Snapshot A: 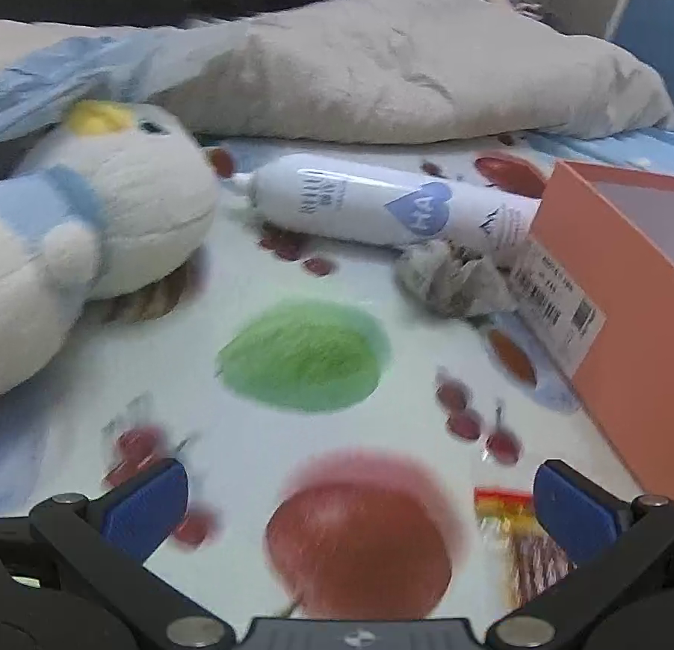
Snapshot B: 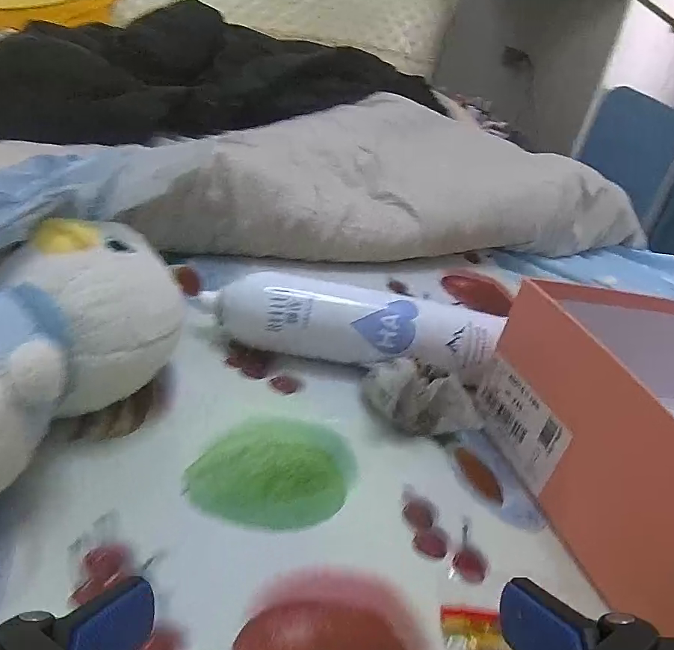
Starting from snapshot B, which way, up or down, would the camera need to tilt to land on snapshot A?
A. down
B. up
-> A
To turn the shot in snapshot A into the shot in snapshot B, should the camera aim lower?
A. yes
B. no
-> B
